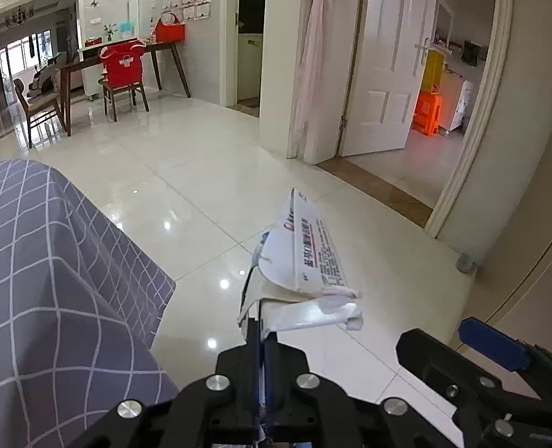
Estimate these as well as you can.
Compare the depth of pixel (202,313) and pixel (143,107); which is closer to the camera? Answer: Pixel (202,313)
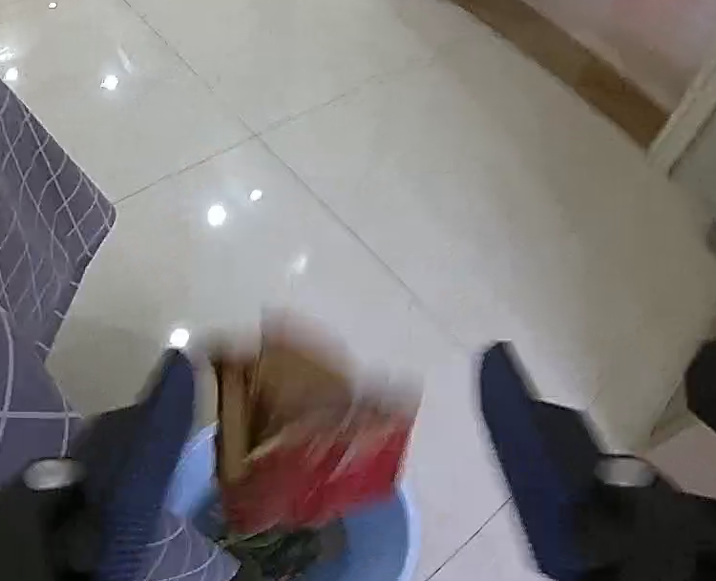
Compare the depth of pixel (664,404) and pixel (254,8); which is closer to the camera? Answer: Pixel (664,404)
